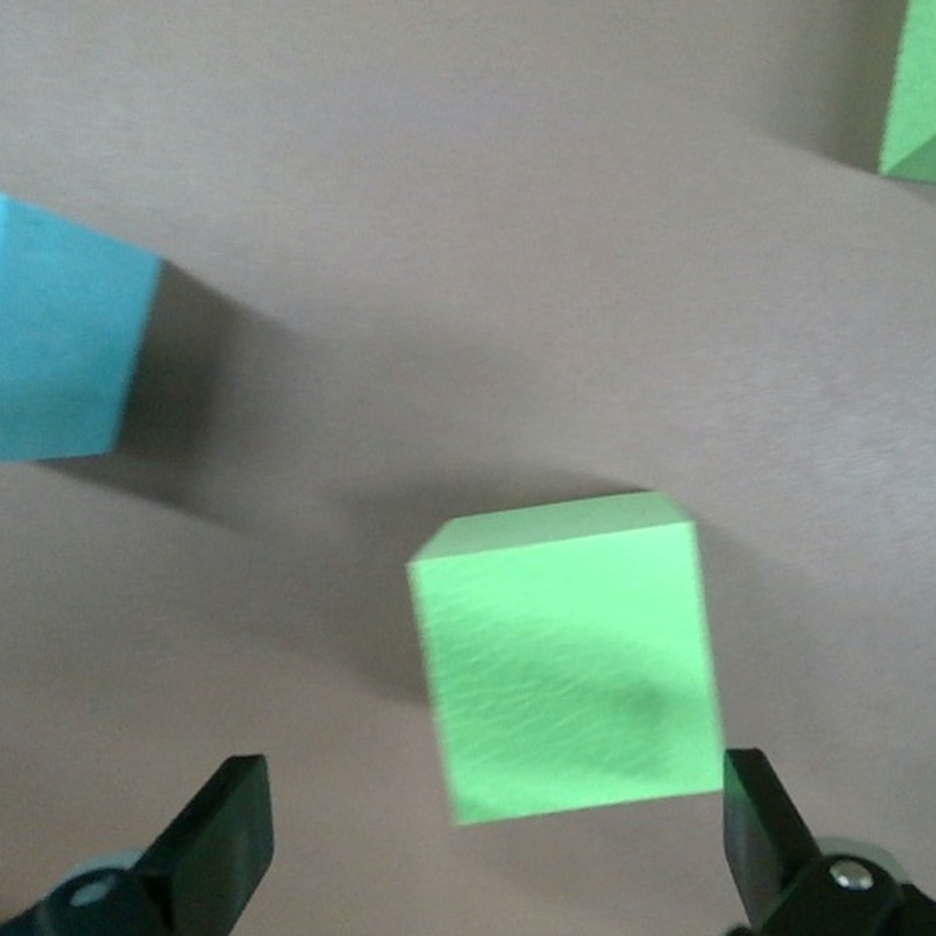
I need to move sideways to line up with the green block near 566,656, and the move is 0.6 in right.
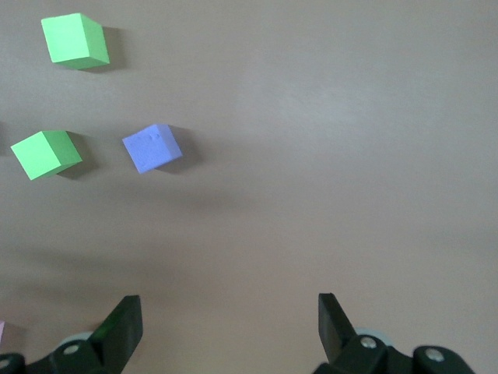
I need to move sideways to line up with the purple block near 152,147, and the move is 5.5 in left.
